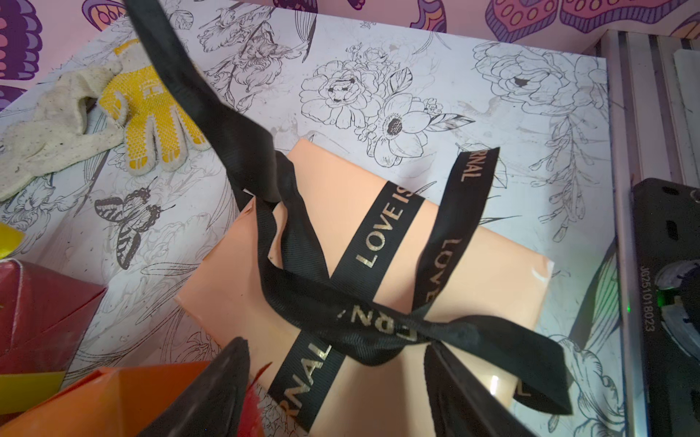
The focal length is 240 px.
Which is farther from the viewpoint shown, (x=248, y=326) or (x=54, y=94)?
(x=54, y=94)

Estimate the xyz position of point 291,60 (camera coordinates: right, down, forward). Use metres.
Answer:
(-0.062, -0.190, 0.325)

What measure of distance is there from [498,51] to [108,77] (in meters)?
0.49

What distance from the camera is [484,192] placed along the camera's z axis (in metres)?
0.13

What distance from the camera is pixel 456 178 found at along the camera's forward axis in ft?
0.46

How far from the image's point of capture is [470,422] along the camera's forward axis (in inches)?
2.52

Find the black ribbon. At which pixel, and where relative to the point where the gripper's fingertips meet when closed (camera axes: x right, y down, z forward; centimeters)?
(383, 234), offset (2.6, -3.9, 4.7)

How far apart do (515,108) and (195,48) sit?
420 millimetres

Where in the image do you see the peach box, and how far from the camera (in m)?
(492,272), 0.122 m

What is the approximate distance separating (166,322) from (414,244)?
0.20 metres

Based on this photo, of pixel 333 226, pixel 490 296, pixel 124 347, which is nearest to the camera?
pixel 490 296

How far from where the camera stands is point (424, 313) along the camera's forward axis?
11.6cm

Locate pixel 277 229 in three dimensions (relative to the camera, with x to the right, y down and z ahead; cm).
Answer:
(-3.7, 0.9, 14.8)

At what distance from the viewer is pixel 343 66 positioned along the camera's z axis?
313 millimetres

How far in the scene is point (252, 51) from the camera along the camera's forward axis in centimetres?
34.0

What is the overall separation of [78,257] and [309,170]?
0.23m

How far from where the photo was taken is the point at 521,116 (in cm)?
25.6

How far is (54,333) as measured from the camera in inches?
6.64

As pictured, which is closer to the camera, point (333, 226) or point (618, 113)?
point (333, 226)
